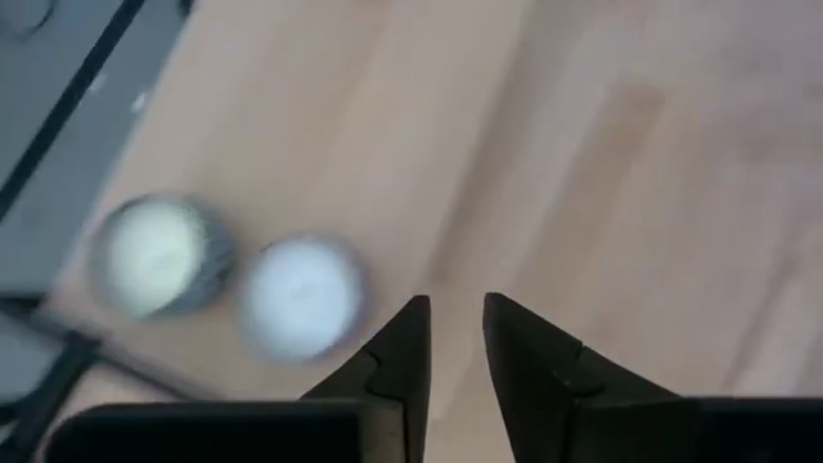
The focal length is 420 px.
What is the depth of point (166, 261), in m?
0.198
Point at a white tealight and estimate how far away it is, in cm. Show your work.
Position in the image: (304, 295)
Edges: (274, 355), (331, 241)
Span in pixels = sqrt((331 - 274)**2 + (355 - 241)**2) = 127 px
Actual span ~ 5.7 cm
Distance = focal length * actual span / span in pixels = 420 * 5.7 / 127 = 18.9 cm
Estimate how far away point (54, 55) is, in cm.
138.9
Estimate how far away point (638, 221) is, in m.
0.356
